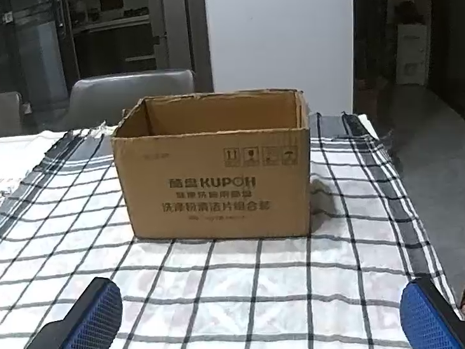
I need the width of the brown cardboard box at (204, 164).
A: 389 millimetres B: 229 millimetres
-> B
